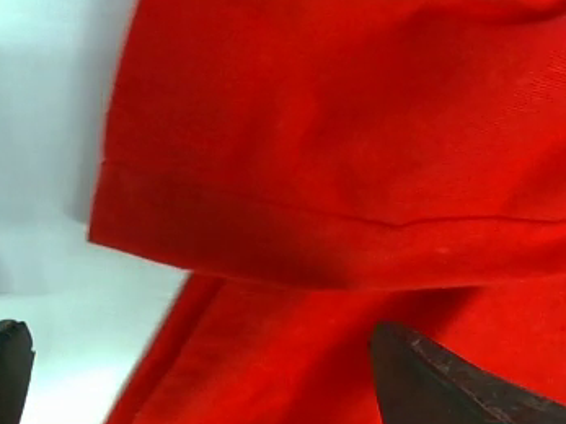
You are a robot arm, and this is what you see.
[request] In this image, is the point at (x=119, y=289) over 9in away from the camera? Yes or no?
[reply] No.
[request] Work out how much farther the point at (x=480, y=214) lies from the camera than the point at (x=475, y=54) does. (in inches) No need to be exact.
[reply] 1in.
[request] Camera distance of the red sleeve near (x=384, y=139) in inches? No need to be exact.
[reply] 6in.
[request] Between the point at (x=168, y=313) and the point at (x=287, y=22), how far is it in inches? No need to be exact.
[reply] 3in.
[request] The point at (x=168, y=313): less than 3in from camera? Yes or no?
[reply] No.
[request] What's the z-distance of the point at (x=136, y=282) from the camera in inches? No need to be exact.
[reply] 6in.
